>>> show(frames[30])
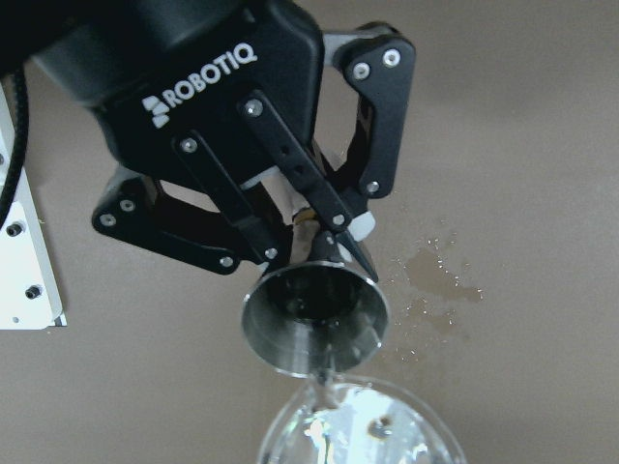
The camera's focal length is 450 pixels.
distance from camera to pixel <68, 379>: 452 millimeters
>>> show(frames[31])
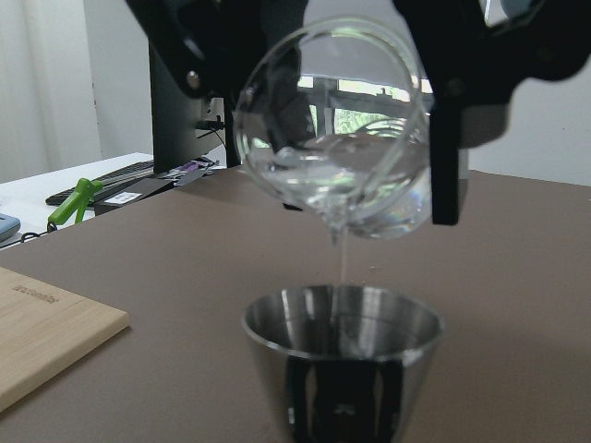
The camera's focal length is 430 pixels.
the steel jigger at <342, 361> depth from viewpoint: 98 millimeters
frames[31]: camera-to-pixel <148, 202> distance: 870 millimeters
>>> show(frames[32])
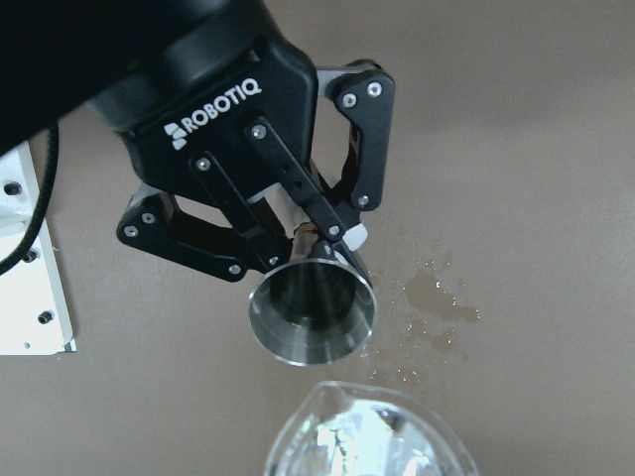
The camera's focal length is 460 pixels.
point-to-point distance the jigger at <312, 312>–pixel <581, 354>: 313 millimeters
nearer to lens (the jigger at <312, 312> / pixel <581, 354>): the jigger at <312, 312>
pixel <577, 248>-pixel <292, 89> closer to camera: pixel <292, 89>
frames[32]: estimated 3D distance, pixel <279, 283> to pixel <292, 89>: 78 millimeters
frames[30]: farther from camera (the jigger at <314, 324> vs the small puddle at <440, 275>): the small puddle
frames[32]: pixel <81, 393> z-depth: 463 millimeters
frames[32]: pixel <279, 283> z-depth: 190 millimeters
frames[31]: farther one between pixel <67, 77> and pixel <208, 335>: pixel <67, 77>
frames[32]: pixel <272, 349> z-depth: 175 millimeters
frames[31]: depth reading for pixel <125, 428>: 342 millimeters
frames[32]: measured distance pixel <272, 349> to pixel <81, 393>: 382 millimeters
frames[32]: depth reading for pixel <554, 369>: 400 millimeters
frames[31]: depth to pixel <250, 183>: 1029 millimeters
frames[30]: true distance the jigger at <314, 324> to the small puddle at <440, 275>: 229 millimeters
